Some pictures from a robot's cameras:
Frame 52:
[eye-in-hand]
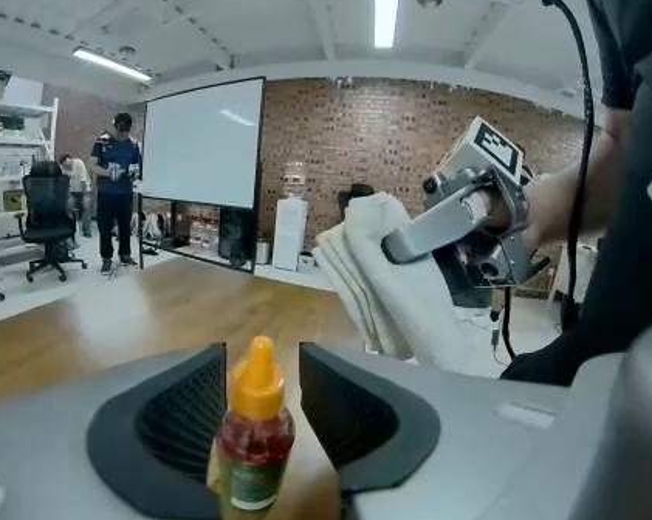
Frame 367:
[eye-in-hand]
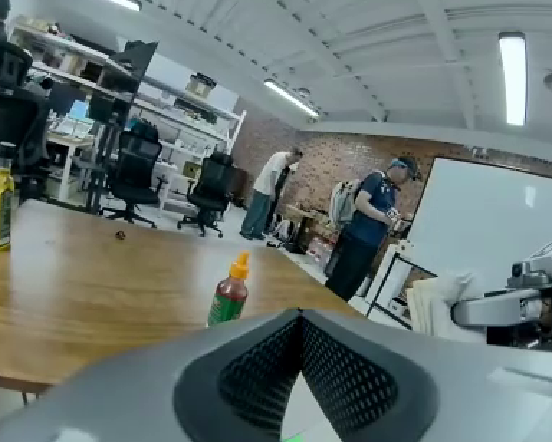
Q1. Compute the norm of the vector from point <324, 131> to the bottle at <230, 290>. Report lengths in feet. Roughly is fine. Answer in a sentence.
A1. The direct distance between point <324, 131> and the bottle at <230, 290> works out to 15 feet.

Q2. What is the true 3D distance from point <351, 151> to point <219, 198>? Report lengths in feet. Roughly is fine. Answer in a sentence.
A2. The real-world distance between point <351, 151> and point <219, 198> is approximately 8 feet.

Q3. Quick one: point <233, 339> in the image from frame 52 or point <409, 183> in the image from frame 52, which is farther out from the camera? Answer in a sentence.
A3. Looking at point <409, 183> in the image from frame 52 and point <233, 339> in the image from frame 52, the one further back is point <409, 183> in the image from frame 52.

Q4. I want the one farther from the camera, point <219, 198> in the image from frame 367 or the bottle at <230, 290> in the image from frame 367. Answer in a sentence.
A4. Of point <219, 198> in the image from frame 367 and the bottle at <230, 290> in the image from frame 367, the one sitting further away is point <219, 198> in the image from frame 367.

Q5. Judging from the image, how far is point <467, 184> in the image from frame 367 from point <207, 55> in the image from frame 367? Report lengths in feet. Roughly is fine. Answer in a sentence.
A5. The direct distance between point <467, 184> in the image from frame 367 and point <207, 55> in the image from frame 367 works out to 14 feet.

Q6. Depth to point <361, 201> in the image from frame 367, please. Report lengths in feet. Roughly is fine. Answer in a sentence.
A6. The distance between the lens and point <361, 201> in the image from frame 367 is 5 feet.

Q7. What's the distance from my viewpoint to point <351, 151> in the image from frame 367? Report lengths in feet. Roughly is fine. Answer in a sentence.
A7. The range from the camera to point <351, 151> in the image from frame 367 is 12 feet.

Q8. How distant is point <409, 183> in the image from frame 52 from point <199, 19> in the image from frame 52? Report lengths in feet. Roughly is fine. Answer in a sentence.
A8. The real-world distance between point <199, 19> in the image from frame 52 and point <409, 183> in the image from frame 52 is approximately 10 feet.

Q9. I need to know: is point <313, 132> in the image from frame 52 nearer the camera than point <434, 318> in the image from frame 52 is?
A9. No.

